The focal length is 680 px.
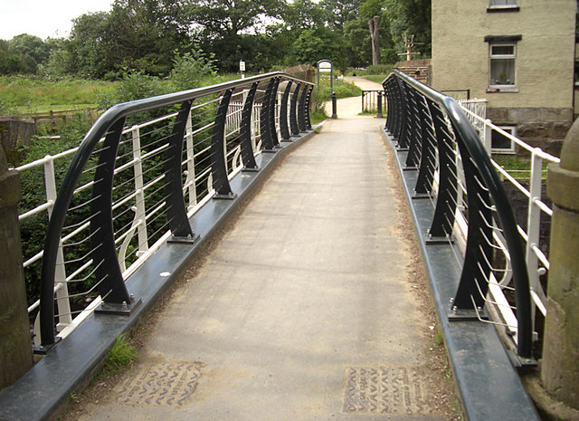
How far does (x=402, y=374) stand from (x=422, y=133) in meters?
3.28

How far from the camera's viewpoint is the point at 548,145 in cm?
2669

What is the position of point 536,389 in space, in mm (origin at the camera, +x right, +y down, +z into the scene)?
(1123, 813, 3076)

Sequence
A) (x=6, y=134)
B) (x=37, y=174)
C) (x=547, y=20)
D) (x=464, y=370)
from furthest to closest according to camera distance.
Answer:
(x=547, y=20) → (x=6, y=134) → (x=37, y=174) → (x=464, y=370)

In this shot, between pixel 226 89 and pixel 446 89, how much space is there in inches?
861

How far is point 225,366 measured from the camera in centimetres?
379

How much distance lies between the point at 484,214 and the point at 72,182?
85.4 inches

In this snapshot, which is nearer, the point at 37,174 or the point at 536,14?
the point at 37,174

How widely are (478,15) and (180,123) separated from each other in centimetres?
2389

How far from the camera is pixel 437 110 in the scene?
4977 millimetres

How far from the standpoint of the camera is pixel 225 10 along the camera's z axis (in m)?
63.6

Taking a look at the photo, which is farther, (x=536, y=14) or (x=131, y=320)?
(x=536, y=14)

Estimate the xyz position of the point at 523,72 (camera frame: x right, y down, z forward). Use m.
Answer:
(9.21, -5.41, 26.67)

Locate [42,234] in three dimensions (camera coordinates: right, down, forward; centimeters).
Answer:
(-427, 41, 1173)

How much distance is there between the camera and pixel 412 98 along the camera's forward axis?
7.62 meters

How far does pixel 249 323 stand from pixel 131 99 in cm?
988

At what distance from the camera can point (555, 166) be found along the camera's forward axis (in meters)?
2.89

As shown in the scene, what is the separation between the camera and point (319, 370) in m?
3.69

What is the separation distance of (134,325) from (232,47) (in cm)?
6166

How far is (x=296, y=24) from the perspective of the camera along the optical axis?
70250 mm

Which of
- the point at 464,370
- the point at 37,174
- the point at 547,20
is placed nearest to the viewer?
the point at 464,370

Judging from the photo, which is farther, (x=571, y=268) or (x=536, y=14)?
(x=536, y=14)

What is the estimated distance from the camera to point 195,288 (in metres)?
4.96
